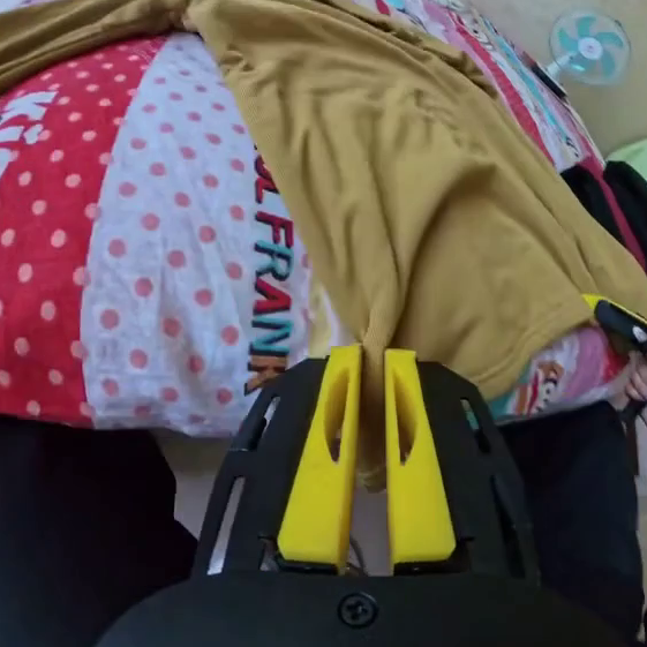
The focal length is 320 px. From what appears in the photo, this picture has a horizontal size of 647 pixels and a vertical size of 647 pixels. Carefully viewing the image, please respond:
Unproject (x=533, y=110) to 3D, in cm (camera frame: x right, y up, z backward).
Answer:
(47.4, 52.9, -58.3)

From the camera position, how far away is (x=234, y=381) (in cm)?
15.0

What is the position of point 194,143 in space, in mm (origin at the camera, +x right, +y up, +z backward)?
(-71, 96, -156)

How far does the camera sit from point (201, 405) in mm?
148

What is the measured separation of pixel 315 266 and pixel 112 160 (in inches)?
4.61

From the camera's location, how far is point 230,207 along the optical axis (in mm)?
153

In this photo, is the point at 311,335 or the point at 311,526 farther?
the point at 311,335

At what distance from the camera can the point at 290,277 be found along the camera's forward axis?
161 millimetres

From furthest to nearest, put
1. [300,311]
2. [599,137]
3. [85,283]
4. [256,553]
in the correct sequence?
1. [599,137]
2. [300,311]
3. [85,283]
4. [256,553]

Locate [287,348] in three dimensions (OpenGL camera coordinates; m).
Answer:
(-0.017, -0.012, -0.158)

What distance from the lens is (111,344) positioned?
123 mm

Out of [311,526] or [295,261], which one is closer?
[311,526]

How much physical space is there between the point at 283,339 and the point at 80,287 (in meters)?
0.095

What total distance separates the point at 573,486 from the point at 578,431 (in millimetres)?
77

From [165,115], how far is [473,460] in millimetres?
215

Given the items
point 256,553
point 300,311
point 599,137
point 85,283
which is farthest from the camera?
point 599,137

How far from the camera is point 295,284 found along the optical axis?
0.535 feet

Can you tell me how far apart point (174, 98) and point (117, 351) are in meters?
0.147

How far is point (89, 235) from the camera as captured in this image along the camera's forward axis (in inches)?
4.77

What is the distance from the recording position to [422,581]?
1.72 inches

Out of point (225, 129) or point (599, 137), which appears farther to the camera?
point (599, 137)

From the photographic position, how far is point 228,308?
0.147 m

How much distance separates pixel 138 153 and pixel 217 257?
71 millimetres
